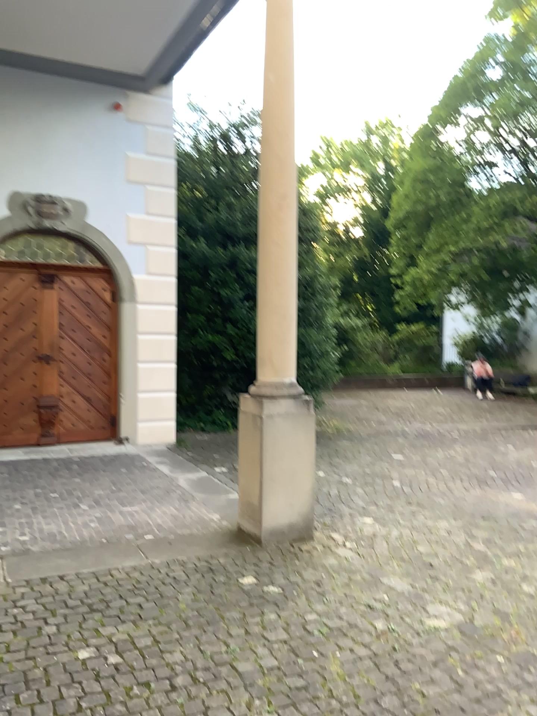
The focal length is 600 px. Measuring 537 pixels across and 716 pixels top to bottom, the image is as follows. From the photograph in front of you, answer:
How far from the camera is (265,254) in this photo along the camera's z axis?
13.3 feet

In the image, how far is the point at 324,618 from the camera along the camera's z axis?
109 inches

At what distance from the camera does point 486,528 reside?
13.2ft

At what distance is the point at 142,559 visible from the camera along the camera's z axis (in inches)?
137

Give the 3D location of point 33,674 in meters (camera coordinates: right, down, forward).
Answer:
(-0.90, 1.25, 2.31)

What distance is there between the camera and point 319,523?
415 cm

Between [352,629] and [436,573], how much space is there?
831 mm

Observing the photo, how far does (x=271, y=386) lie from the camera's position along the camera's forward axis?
412 cm

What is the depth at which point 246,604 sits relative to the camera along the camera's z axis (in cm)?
291

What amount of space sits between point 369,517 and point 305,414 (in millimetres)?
861

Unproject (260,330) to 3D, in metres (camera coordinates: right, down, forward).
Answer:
(-0.05, -0.14, 4.11)

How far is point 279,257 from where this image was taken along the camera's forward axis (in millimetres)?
4098

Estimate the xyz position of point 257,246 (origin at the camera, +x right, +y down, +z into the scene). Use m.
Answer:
(-0.07, -0.71, 4.07)

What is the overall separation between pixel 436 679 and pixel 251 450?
2002 mm

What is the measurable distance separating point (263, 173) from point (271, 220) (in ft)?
1.06

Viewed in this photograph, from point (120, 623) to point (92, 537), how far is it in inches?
46.0

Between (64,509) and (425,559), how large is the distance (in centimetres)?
254

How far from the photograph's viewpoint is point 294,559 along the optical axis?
351cm
